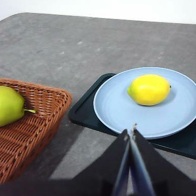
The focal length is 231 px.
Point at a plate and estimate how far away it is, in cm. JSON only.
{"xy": [178, 112], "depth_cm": 41.6}
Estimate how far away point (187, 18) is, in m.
0.734
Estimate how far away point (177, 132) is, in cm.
38.3
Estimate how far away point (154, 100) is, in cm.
41.2
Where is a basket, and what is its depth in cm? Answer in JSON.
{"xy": [13, 137], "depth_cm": 40.8}
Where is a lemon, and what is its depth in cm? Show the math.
Pixel: (150, 88)
Edges: (136, 102), (161, 77)
Size in the image = √((161 - 136)² + (102 - 77)²) = 35 px
Physical size ≈ 6.5 cm
Distance = focal length · physical size / size in the image = 231 · 6.5 / 35 = 42.9 cm
